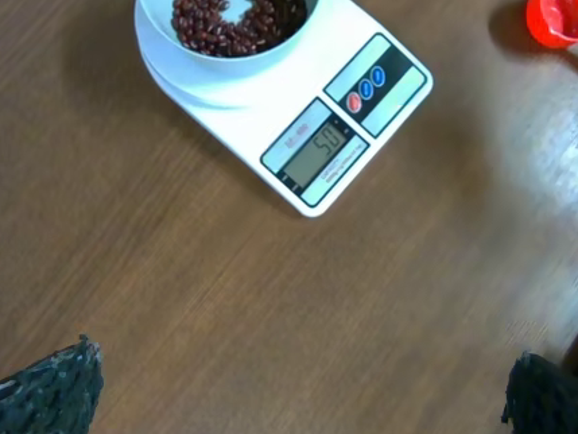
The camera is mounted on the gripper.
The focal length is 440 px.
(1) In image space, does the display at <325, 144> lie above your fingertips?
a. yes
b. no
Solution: a.
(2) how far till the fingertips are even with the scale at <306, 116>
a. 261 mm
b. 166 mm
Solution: a.
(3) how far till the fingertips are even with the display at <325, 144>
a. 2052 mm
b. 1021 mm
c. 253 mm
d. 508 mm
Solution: c.
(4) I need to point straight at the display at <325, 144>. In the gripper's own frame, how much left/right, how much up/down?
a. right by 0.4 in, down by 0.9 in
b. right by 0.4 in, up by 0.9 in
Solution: a.
